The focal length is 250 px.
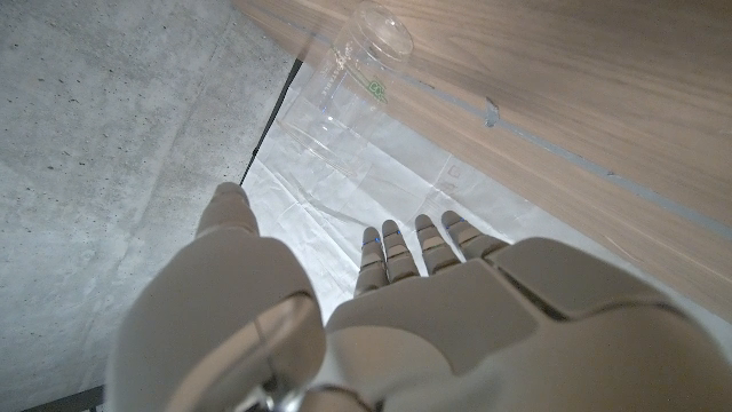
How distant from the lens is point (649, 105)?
12.9cm

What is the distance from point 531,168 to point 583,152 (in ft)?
0.370

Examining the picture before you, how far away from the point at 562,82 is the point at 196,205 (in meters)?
1.133

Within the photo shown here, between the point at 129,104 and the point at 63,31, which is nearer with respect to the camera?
the point at 63,31

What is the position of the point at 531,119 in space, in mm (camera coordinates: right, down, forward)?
(145, -73, 216)

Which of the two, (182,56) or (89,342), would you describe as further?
(89,342)

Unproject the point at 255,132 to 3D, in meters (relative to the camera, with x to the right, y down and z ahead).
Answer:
(-0.406, -0.287, 0.986)

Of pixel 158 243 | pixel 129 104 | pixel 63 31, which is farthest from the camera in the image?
pixel 158 243

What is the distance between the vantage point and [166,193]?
0.896m

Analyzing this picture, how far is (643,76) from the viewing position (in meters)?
0.118

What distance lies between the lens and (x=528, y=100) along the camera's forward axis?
0.193 metres

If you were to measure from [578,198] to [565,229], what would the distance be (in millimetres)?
162

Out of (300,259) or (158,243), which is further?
(158,243)

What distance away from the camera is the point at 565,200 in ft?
1.094

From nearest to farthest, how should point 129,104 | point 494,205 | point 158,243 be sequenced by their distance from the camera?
point 494,205, point 129,104, point 158,243

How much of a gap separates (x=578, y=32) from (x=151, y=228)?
1.192 metres

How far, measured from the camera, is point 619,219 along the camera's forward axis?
0.275 metres

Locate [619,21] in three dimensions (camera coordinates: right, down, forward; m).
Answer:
(0.105, -0.072, 0.104)

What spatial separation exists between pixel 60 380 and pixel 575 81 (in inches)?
68.09

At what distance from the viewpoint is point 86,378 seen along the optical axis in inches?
43.20

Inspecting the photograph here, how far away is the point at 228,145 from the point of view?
3.101 feet

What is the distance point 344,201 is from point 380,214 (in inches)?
4.45

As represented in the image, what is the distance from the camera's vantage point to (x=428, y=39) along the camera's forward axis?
8.34 inches
